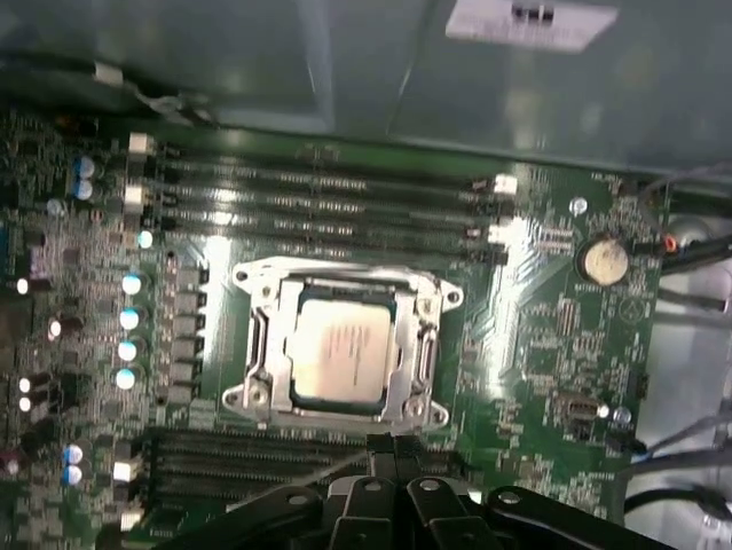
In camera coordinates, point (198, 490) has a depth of 20.5 centimeters.
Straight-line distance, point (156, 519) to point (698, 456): 22.2 centimeters.
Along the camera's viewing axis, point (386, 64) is 12.1 centimeters out.
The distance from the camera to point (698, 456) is 17.1 centimeters.
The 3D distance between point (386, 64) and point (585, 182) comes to 12.9 centimeters.
